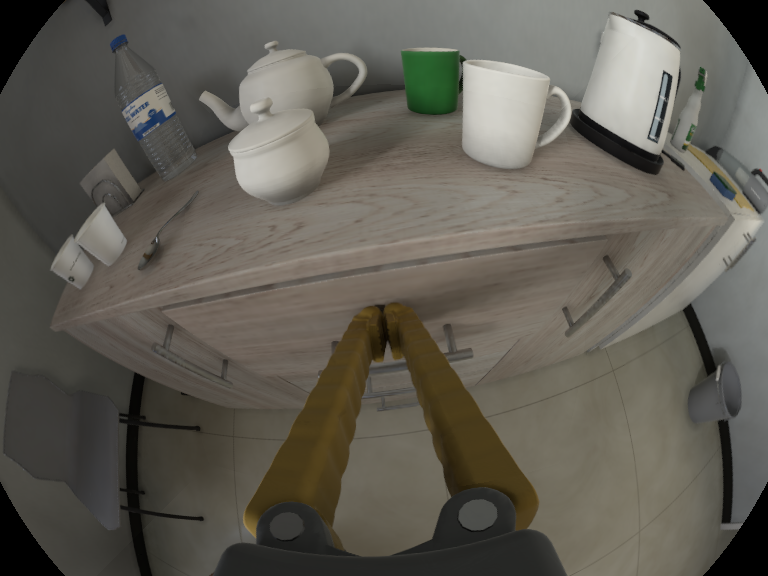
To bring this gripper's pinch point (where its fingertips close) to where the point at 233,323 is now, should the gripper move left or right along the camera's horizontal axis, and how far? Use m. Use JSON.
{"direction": "left", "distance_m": 0.153}

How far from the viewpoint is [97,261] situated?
253mm

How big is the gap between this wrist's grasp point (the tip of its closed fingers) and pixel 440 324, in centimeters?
7.9

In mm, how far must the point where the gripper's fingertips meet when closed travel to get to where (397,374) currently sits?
303

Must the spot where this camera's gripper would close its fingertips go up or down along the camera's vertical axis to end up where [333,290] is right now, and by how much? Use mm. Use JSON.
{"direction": "up", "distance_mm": 34}

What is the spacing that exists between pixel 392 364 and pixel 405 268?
118 millimetres

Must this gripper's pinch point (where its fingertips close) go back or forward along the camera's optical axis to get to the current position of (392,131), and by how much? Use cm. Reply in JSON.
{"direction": "forward", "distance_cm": 4.7}

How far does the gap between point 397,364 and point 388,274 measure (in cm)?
11.3

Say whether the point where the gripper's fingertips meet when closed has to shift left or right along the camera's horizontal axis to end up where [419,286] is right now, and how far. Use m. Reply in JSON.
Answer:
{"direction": "right", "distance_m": 0.028}

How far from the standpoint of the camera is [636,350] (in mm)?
768

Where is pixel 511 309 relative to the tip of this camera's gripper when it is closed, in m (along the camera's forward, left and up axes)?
(0.044, -0.147, 0.011)

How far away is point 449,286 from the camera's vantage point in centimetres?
21.8

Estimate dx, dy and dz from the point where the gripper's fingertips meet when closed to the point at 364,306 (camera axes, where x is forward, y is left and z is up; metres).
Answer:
(-0.002, 0.018, 0.019)

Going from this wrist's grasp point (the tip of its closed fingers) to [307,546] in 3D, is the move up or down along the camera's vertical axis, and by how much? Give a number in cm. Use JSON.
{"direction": "down", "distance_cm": 2.2}

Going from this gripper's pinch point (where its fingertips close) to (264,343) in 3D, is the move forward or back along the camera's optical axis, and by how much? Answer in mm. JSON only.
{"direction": "forward", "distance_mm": 45}

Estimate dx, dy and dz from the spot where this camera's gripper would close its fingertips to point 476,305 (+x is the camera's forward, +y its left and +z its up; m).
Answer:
(0.023, -0.094, 0.018)

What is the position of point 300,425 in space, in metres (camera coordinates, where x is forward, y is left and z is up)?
(0.088, 0.033, -0.054)

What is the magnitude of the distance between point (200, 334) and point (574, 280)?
0.434 metres

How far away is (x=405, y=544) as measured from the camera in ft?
1.814

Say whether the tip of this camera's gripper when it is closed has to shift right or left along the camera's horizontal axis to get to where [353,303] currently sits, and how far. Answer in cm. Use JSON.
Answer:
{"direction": "left", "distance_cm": 2.7}
